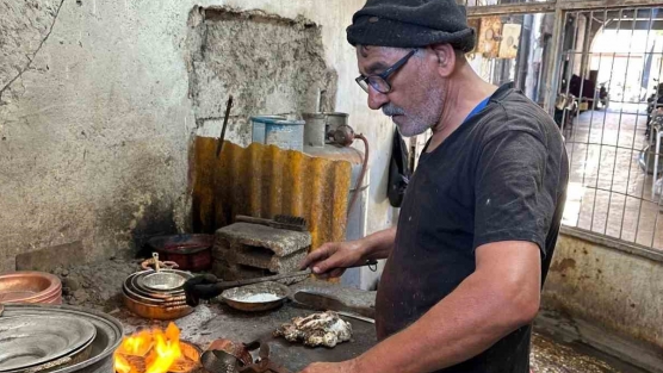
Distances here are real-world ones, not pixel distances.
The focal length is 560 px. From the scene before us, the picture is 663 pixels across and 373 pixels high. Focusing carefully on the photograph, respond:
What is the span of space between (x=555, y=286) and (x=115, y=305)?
13.8 ft

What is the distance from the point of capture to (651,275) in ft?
15.4

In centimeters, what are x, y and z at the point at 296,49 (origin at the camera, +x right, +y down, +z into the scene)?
(-30, -118, 487)

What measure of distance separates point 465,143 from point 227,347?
4.98 feet

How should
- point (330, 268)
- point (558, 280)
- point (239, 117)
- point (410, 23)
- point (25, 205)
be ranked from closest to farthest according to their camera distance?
point (410, 23) < point (330, 268) < point (25, 205) < point (239, 117) < point (558, 280)

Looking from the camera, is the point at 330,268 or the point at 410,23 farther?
the point at 330,268

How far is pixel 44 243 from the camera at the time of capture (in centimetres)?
312

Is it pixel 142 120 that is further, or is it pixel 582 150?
pixel 582 150

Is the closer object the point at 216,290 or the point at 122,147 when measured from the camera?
the point at 216,290

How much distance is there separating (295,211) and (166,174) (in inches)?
35.4

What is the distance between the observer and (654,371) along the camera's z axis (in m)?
4.47

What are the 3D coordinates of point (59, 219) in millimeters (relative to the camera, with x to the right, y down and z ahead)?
(-1513, 186, 3155)

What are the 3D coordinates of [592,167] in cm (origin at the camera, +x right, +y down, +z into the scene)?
(578, -42, 1241)

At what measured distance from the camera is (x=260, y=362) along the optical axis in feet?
6.77

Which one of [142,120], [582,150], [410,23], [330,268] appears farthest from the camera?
[582,150]

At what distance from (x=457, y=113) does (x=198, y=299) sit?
1.66 metres

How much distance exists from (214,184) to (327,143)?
49.8 inches

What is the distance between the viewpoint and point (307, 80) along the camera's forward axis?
5051mm

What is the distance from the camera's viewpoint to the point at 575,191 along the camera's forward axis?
9.46m

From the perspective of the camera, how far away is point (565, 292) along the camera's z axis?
17.7 feet

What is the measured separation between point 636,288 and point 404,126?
4034 mm

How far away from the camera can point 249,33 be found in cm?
432

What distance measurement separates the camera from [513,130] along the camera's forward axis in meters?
1.41
